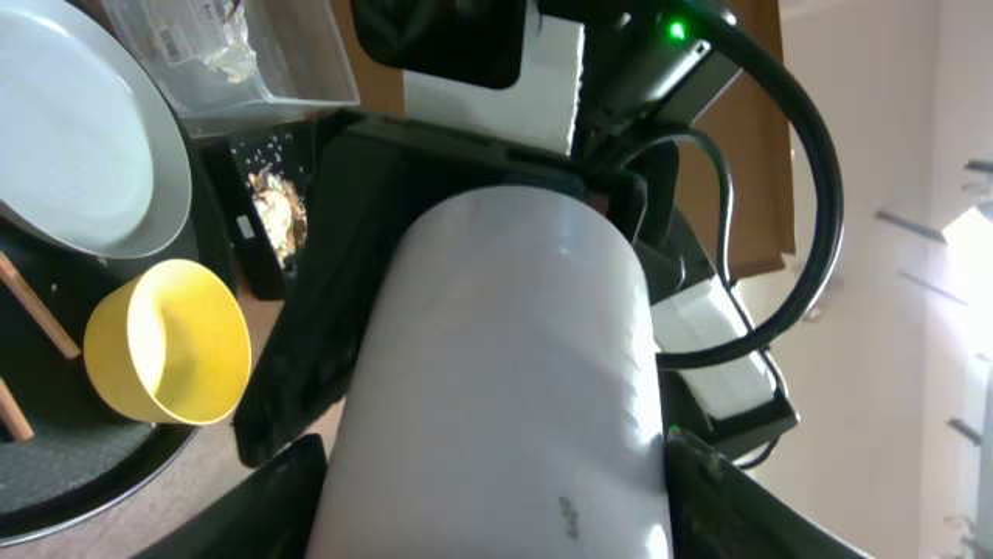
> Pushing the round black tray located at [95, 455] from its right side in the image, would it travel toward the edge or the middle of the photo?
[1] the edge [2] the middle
1
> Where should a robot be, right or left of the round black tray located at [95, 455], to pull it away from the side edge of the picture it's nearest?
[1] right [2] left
1
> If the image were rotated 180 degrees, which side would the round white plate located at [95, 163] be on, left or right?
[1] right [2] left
1
